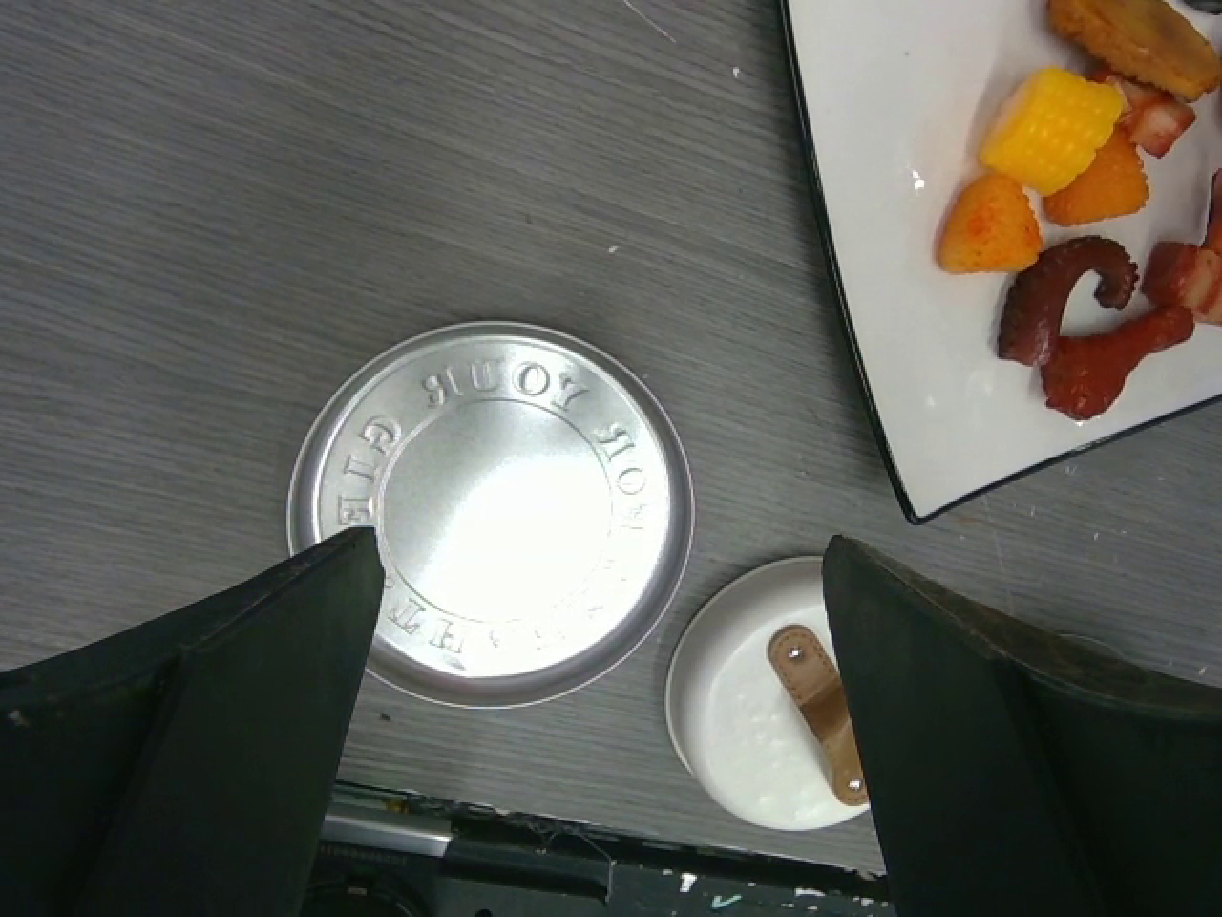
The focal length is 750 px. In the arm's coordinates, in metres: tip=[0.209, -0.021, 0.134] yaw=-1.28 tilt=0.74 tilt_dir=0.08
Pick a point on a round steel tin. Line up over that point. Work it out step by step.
Round steel tin: at (510, 463)
Going straight down, the gripper lands at: (539, 456)
Error right in the image ≈ -0.010 m
Error up in the image ≈ -0.002 m
Image right, in the arm's axes = (cos(yaw), sin(yaw)) = (cos(-1.28), sin(-1.28)) = (0.287, -0.958)
Image up, in the arm's axes = (-sin(yaw), cos(yaw)) = (0.958, 0.287)
Move = error right × image right + error up × image up = -0.010 × (0.287, -0.958) + (-0.002) × (0.958, 0.287) = (-0.005, 0.009) m
Target = tip + move = (0.209, -0.021) + (-0.005, 0.009) = (0.204, -0.012) m
Distance to move = √((-0.005)² + 0.009²) = 0.010 m
Already lined up (within 0.02 m)? 0.010 < 0.02, so yes
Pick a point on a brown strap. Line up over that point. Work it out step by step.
Brown strap: at (799, 660)
Going straight down, the gripper lands at: (539, 456)
Error right in the image ≈ 0.091 m
Error up in the image ≈ -0.073 m
Image right, in the arm's axes = (cos(yaw), sin(yaw)) = (cos(-1.28), sin(-1.28)) = (0.287, -0.958)
Image up, in the arm's axes = (-sin(yaw), cos(yaw)) = (0.958, 0.287)
Move = error right × image right + error up × image up = 0.091 × (0.287, -0.958) + (-0.073) × (0.958, 0.287) = (-0.044, -0.108) m
Target = tip + move = (0.209, -0.021) + (-0.044, -0.108) = (0.165, -0.129) m
Distance to move = √((-0.044)² + (-0.108)²) = 0.117 m
Already lined up (within 0.02 m)? 0.117 ≥ 0.02, so no
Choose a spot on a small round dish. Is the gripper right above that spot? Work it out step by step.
Small round dish: at (739, 736)
Going straight down, the gripper lands at: (539, 456)
Error right in the image ≈ 0.071 m
Error up in the image ≈ -0.103 m
Image right, in the arm's axes = (cos(yaw), sin(yaw)) = (cos(-1.28), sin(-1.28)) = (0.287, -0.958)
Image up, in the arm's axes = (-sin(yaw), cos(yaw)) = (0.958, 0.287)
Move = error right × image right + error up × image up = 0.071 × (0.287, -0.958) + (-0.103) × (0.958, 0.287) = (-0.078, -0.098) m
Target = tip + move = (0.209, -0.021) + (-0.078, -0.098) = (0.131, -0.119) m
Distance to move = √((-0.078)² + (-0.098)²) = 0.125 m
Lined up (within 0.02 m)? 0.125 ≥ 0.02, so no
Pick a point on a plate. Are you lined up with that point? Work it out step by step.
Plate: at (898, 106)
Going straight down, the gripper lands at: (539, 456)
Error right in the image ≈ 0.120 m
Error up in the image ≈ 0.121 m
Image right, in the arm's axes = (cos(yaw), sin(yaw)) = (cos(-1.28), sin(-1.28)) = (0.287, -0.958)
Image up, in the arm's axes = (-sin(yaw), cos(yaw)) = (0.958, 0.287)
Move = error right × image right + error up × image up = 0.120 × (0.287, -0.958) + 0.121 × (0.958, 0.287) = (0.150, -0.080) m
Target = tip + move = (0.209, -0.021) + (0.150, -0.080) = (0.359, -0.101) m
Distance to move = √(0.150² + (-0.080)²) = 0.170 m
Lined up (within 0.02 m)? 0.170 ≥ 0.02, so no
